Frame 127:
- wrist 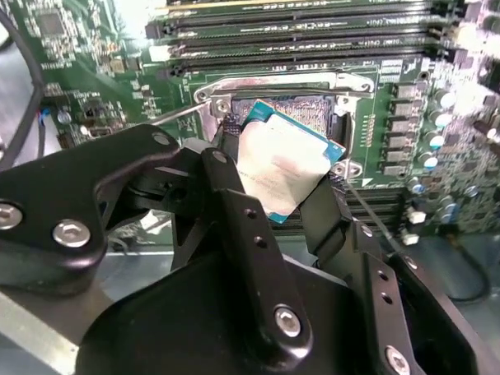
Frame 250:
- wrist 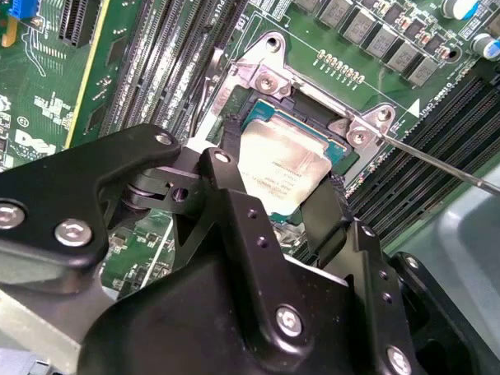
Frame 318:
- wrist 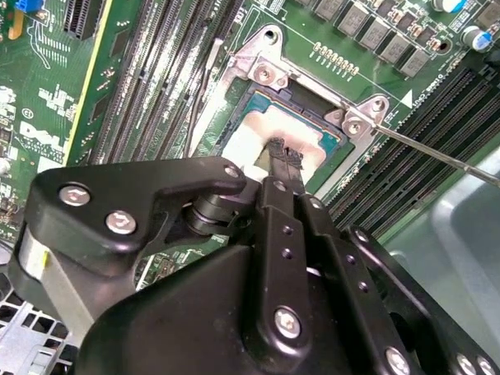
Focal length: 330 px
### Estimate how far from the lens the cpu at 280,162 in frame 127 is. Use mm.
About 146 millimetres.

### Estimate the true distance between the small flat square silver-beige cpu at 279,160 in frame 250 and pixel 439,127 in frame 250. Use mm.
About 71 millimetres.

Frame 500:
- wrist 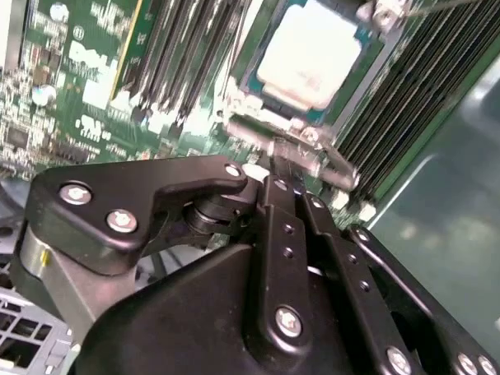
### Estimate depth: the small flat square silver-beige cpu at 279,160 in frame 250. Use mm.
About 144 millimetres.

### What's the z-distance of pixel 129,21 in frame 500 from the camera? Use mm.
About 163 millimetres.

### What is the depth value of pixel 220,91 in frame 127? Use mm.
About 186 millimetres.

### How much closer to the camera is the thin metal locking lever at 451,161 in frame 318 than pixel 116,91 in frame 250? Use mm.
31 millimetres.

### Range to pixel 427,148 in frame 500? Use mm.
About 196 millimetres.

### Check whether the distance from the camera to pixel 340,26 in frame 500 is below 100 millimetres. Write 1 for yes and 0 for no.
0

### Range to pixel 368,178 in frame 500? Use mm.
About 205 millimetres.

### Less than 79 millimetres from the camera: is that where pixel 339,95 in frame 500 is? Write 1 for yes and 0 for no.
0

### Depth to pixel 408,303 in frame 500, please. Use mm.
About 97 millimetres.

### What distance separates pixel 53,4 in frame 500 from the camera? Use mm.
About 159 millimetres.

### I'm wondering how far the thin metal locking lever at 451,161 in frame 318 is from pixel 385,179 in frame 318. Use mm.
About 59 millimetres.

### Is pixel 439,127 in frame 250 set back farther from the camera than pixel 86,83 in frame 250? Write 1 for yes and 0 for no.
1

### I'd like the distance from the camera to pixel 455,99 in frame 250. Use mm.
About 131 millimetres.

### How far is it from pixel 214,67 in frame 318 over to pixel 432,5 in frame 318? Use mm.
About 86 millimetres.

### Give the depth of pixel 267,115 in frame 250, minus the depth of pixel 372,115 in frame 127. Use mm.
-58 millimetres.

